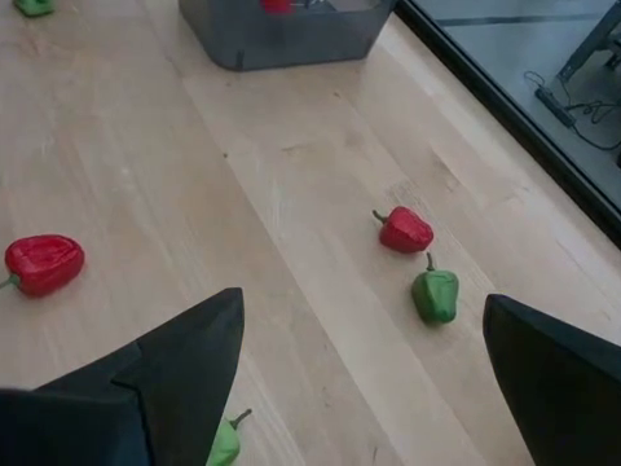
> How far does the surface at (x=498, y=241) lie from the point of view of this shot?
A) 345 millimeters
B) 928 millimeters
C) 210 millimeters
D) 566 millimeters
A
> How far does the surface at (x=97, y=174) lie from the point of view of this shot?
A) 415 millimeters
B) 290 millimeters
B
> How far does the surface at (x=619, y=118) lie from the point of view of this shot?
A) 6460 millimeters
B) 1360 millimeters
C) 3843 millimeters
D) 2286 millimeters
D
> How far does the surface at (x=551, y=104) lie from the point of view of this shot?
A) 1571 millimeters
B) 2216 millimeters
B
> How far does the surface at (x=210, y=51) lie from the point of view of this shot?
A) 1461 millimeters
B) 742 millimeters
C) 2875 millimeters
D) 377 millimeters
D
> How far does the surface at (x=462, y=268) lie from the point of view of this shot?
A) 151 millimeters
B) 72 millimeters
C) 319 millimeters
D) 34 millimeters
C
